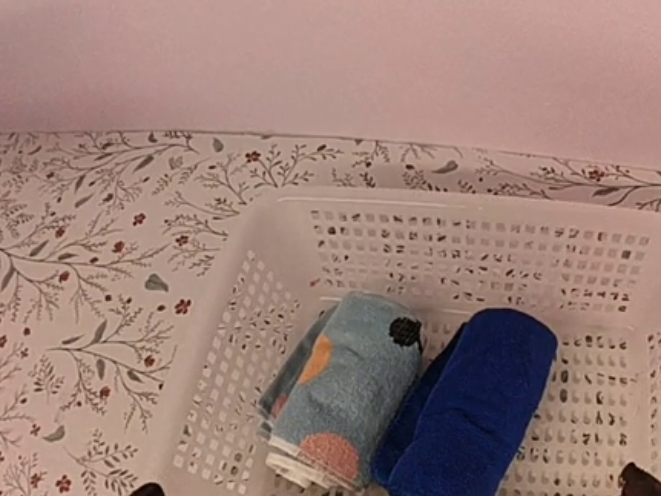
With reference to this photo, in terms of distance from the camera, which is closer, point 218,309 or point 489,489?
point 489,489

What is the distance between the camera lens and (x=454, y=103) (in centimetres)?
48.5

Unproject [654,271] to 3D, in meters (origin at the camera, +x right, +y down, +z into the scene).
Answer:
(0.234, 0.017, 0.328)

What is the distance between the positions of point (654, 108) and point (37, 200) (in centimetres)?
73.3

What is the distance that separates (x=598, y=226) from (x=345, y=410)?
0.693ft

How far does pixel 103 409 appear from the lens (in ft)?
1.408

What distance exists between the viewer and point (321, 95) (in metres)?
0.533

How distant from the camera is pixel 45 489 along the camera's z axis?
391 millimetres

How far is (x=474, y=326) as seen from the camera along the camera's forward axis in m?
0.345

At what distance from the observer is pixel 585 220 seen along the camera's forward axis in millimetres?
325

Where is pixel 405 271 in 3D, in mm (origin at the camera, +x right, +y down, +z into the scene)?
(58, 18, 400)

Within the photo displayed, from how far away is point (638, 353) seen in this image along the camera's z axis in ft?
1.162

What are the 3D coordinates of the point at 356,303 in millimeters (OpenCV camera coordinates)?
(18, 38, 361)

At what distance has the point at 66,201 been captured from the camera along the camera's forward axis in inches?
24.21

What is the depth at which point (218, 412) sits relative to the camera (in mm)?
333

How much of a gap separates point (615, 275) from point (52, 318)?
53.5 cm

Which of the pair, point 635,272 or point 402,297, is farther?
point 402,297

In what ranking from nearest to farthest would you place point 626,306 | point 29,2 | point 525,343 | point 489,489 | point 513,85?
point 489,489, point 525,343, point 626,306, point 513,85, point 29,2

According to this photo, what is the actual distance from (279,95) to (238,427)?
0.351 m

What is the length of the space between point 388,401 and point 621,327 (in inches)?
7.91

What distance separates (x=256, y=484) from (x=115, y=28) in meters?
0.494

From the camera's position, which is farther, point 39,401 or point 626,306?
point 39,401

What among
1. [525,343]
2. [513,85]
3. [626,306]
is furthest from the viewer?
[513,85]
